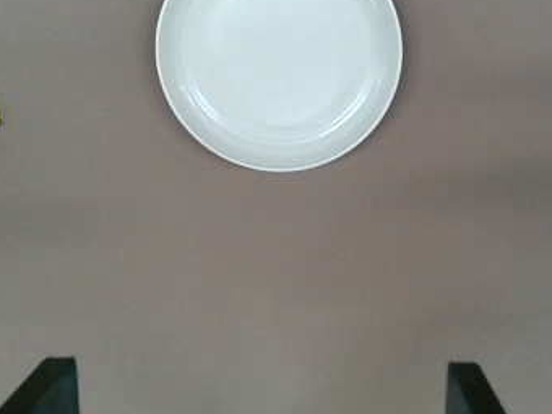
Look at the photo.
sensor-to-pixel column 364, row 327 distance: 24.6 inches
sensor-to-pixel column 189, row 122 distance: 20.7 inches
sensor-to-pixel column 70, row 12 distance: 20.3 inches
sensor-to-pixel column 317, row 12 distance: 19.7 inches
